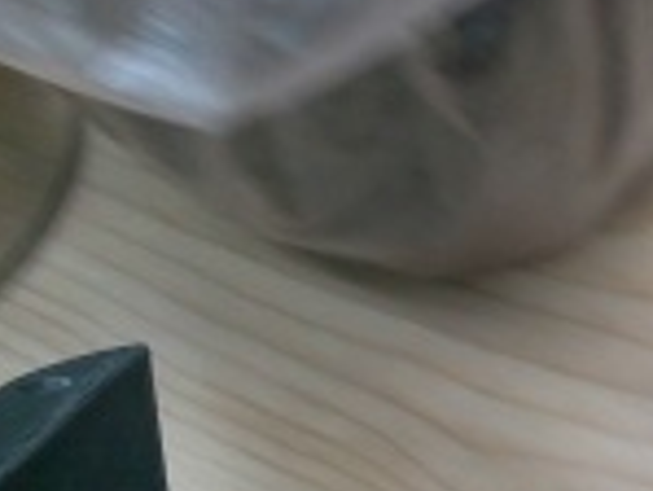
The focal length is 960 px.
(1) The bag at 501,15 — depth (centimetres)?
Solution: 12.1 centimeters.
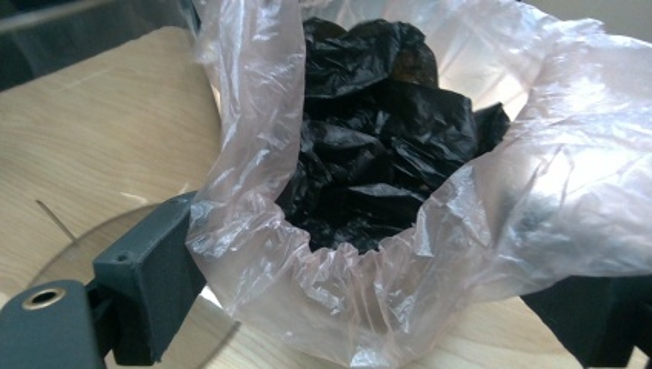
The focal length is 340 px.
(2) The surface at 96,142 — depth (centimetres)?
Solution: 33.0 centimeters.
